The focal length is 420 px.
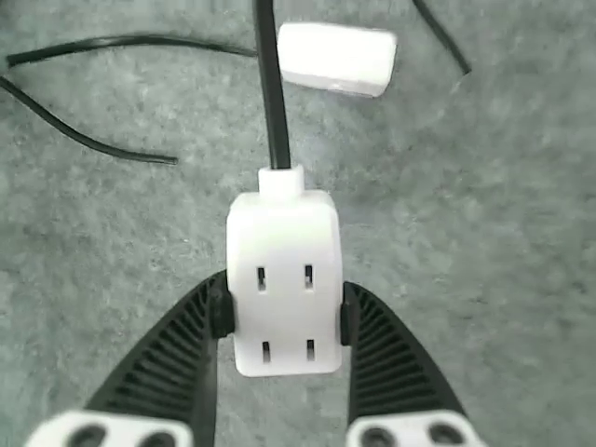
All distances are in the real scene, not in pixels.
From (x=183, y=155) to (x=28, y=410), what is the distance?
0.164m

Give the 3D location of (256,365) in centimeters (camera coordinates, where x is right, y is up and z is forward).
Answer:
(-1.5, -4.2, 12.5)

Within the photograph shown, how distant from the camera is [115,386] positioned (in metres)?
0.084

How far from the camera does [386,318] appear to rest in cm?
11.0

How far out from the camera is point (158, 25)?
0.208 m

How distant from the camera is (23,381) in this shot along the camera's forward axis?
0.745 feet

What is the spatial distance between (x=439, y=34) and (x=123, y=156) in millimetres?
164

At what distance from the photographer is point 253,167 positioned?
0.684 ft

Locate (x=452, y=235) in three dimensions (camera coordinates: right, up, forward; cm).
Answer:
(7.0, -0.5, 20.3)

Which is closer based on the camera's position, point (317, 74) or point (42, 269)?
point (317, 74)

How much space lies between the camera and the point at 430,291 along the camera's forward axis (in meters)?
0.206

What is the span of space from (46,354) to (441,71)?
9.79 inches

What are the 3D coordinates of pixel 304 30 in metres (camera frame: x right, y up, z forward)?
(-0.001, 0.085, 0.185)

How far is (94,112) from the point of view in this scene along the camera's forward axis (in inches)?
8.39

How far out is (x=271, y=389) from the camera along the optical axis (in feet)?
0.709

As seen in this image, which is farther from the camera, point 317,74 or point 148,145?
point 148,145

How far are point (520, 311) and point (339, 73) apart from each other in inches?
5.56

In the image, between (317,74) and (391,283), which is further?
(391,283)

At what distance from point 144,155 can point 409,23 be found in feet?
0.470

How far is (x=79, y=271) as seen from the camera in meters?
0.220

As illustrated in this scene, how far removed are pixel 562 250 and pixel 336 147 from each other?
11.8 cm
